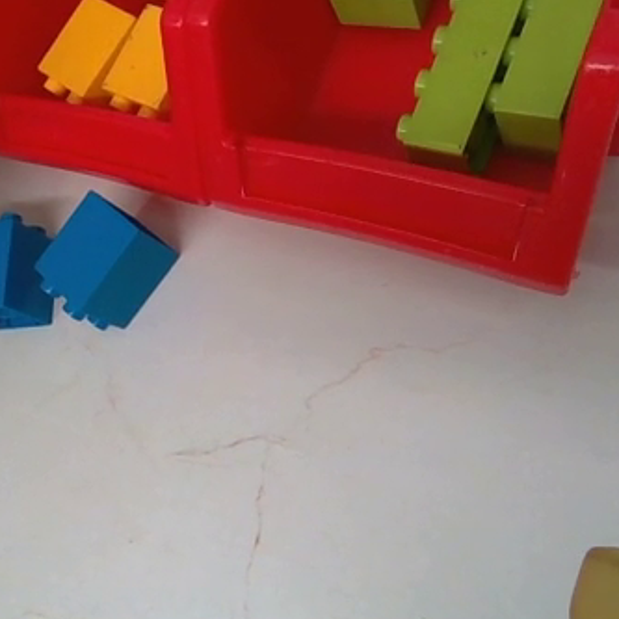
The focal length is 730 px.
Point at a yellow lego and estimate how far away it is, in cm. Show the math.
Location: (84, 51)
Endpoints: (64, 95), (111, 6)
Apparent span = sqrt((111 - 64)^2 + (95 - 6)^2) = 101 px
Actual span: about 4.1 cm
Distance = focal length * actual span / apparent span = 730 * 4.1 / 101 = 29.6 cm
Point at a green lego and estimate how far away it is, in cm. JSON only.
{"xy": [543, 58], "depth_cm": 20.9}
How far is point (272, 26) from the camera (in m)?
0.240
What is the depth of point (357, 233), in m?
0.229
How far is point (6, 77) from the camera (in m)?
0.306
